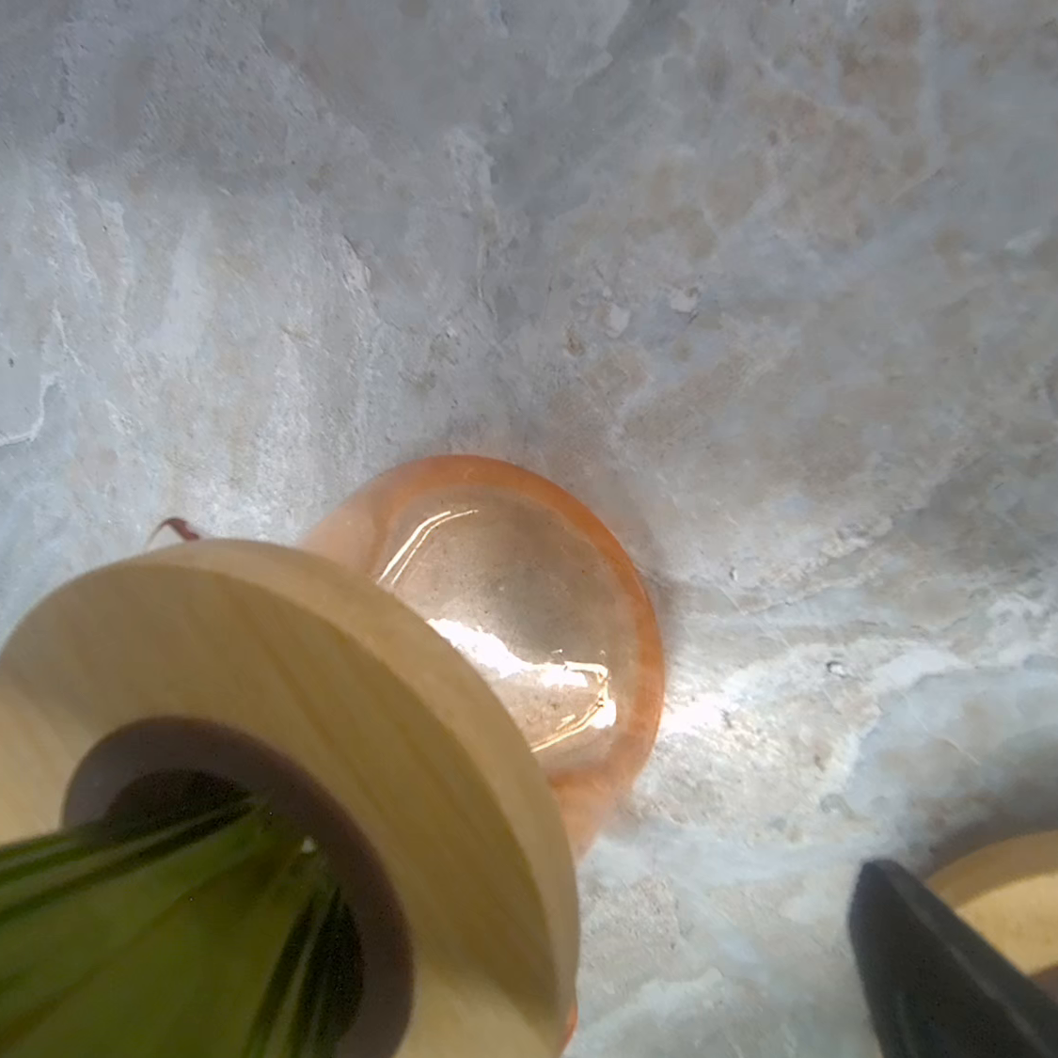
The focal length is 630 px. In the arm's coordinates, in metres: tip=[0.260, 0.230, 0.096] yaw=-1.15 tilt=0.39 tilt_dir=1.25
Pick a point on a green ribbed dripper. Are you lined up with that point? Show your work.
Green ribbed dripper: at (137, 959)
Going straight down, the gripper lands at: (550, 895)
Offset right in the image ≈ -0.032 m
Offset up in the image ≈ 0.016 m (measured parallel to the ground, though from here the point appears below the landing spot)
Image right, in the arm's axes = (cos(yaw), sin(yaw)) = (cos(-1.15), sin(-1.15)) = (0.408, -0.913)
Image up, in the arm's axes = (-sin(yaw), cos(yaw)) = (0.913, 0.408)
Move = offset right × image right + offset up × image up = -0.032 × (0.408, -0.913) + 0.016 × (0.913, 0.408) = (0.002, 0.036) m
Goal = tip + move = (0.260, 0.230) + (0.002, 0.036) = (0.262, 0.266) m
Length of the move = √(0.002² + 0.036²) = 0.036 m
Lined up (within 0.02 m)? 0.036 ≥ 0.02, so no
